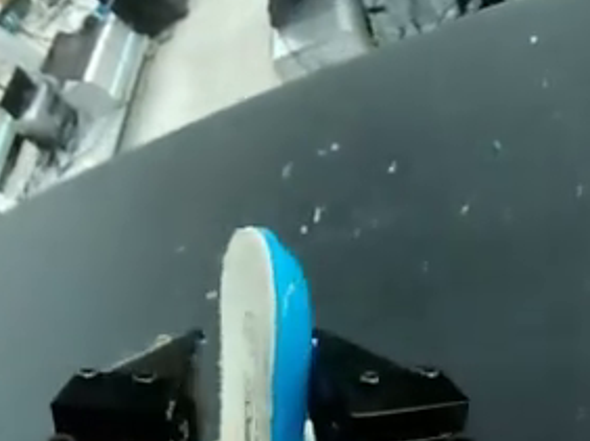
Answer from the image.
the surface at column 467, row 370 depth estimate: 6.4 inches.
the surface at column 490, row 184 depth estimate: 7.3 inches.
the surface at column 84, row 439 depth estimate: 2.8 inches.
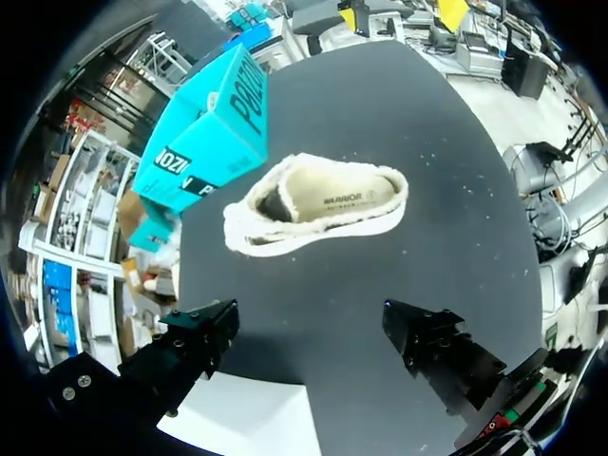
the surface at column 334, row 370 depth estimate: 8.8 inches.
the shoe at pixel column 318, row 204 depth estimate: 10.5 inches.
the surface at column 262, row 195 depth estimate: 9.3 inches.
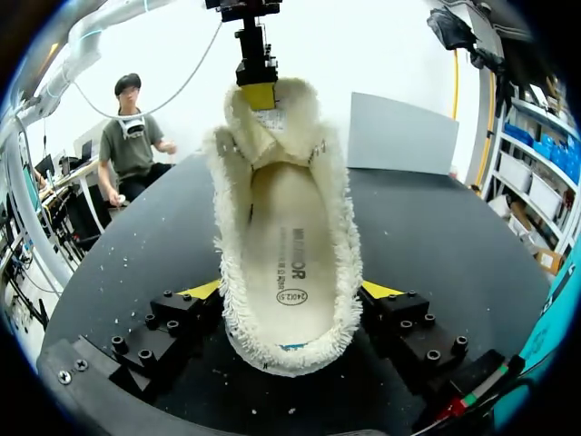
the insole at pixel column 290, row 245 depth estimate: 4.9 inches.
the surface at column 369, row 162 depth estimate: 13.0 inches.
the surface at column 359, row 173 depth estimate: 12.4 inches.
